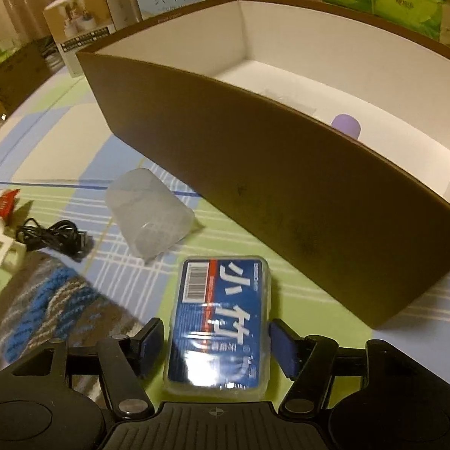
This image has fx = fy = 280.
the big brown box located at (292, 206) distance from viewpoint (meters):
0.143
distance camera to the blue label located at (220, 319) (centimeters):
12.9
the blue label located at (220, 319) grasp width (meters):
0.041
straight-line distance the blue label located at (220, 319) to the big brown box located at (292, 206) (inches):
2.7
